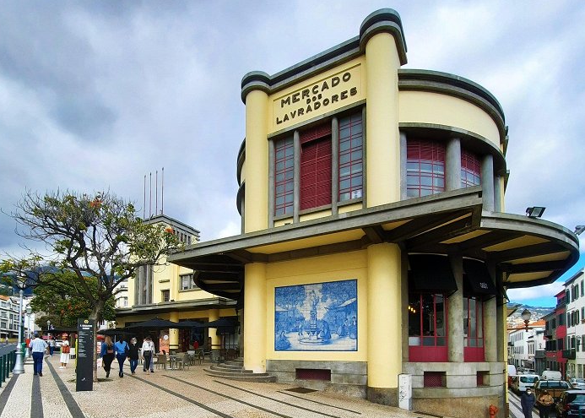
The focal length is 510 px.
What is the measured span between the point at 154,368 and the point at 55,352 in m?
31.4

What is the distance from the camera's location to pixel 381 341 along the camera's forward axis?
14.9 meters

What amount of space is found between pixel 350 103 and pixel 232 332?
72.3ft

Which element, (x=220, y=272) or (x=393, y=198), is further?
(x=220, y=272)

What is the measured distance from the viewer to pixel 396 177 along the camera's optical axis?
1612 cm

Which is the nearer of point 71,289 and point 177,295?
point 71,289

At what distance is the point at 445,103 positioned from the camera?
1750cm

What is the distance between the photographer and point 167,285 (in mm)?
41314

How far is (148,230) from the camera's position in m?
19.3

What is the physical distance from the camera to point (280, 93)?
66.7ft

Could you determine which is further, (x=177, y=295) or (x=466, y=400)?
(x=177, y=295)

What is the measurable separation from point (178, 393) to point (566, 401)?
14.8 metres

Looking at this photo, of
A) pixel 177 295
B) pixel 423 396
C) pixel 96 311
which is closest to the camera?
pixel 423 396

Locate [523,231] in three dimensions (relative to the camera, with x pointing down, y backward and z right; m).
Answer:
(0.65, -14.46, 6.56)

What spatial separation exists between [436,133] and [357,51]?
397 cm

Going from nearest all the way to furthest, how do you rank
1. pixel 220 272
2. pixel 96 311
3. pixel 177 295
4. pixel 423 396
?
1. pixel 423 396
2. pixel 96 311
3. pixel 220 272
4. pixel 177 295

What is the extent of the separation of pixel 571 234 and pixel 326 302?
8.00m

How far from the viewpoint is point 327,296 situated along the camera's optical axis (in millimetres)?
17094

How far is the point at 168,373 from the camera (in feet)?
70.9

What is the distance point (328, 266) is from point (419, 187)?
405 centimetres

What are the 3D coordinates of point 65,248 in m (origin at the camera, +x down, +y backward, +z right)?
(1.43, -18.32, -8.18)

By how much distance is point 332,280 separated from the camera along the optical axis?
17080 millimetres

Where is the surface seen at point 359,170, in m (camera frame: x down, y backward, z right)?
(-1.33, -17.38, 2.28)
